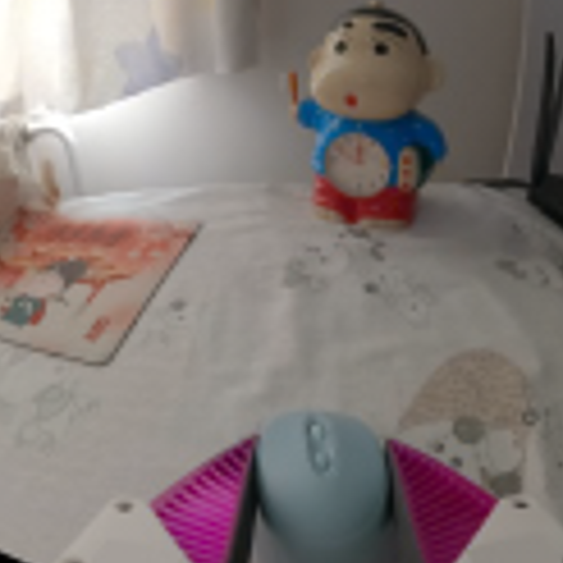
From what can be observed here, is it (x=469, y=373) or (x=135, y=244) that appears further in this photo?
(x=135, y=244)

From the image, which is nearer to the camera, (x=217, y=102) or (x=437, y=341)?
(x=437, y=341)

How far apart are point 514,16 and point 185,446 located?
76.2 cm

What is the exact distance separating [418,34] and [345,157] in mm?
140

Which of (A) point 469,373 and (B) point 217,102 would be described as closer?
(A) point 469,373

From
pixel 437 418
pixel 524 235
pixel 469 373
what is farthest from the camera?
pixel 524 235

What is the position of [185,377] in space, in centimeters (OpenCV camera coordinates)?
(-6.2, 6.0, 24.5)

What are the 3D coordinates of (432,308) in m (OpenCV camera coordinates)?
(0.113, 0.020, 0.286)

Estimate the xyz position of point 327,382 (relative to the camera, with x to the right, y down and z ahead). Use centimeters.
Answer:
(2.7, 6.1, 23.7)

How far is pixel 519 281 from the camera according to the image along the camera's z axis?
308 mm

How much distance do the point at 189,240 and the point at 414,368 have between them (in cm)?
24.3

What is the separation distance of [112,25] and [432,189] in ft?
1.677

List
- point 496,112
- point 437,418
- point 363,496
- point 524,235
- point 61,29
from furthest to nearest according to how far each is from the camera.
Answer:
point 496,112
point 61,29
point 524,235
point 437,418
point 363,496

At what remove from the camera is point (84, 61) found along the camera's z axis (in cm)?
47.5

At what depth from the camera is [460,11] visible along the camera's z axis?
0.504 metres

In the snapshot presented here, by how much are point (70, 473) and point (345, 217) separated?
330 mm

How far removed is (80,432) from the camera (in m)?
0.209

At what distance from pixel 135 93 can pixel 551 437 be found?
2.141ft

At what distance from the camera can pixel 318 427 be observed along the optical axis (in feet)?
0.451

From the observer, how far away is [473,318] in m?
0.275

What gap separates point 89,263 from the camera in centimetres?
35.9

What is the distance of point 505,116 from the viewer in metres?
0.595

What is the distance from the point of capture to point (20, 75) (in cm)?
58.3
